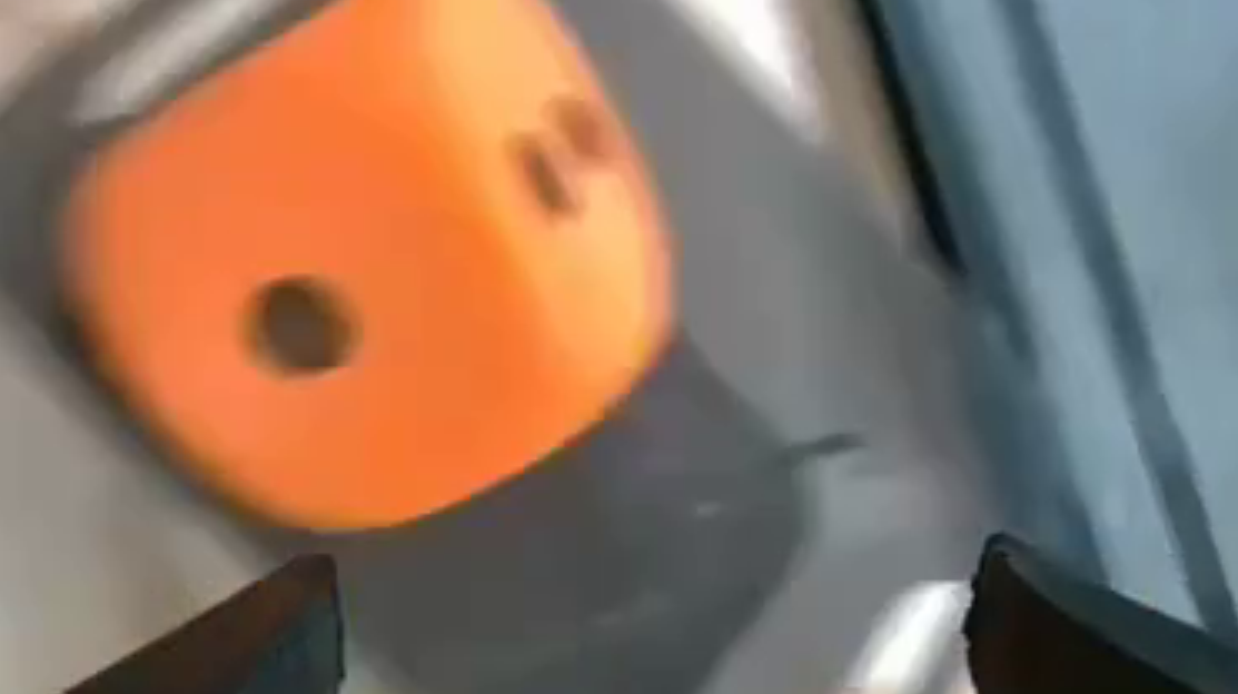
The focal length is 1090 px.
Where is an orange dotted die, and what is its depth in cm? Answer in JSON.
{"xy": [372, 268], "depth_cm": 16.9}
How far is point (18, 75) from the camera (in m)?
0.251
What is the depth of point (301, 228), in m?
0.169
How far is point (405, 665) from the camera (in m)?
0.257
